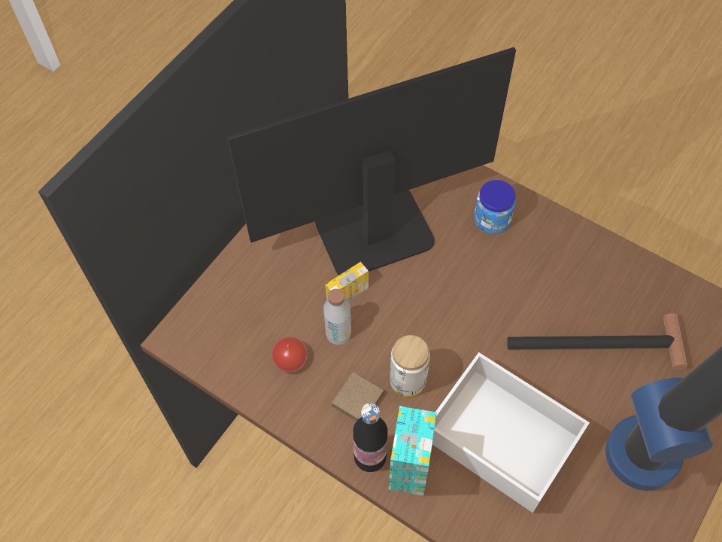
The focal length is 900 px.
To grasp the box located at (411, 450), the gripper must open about 6 centimeters.
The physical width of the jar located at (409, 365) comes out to 7 centimeters.
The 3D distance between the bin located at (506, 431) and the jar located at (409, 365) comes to 24 centimeters.
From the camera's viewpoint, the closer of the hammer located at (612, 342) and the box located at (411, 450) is the box.
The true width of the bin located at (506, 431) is 25 centimeters.
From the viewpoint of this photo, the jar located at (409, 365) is 160 centimeters away.
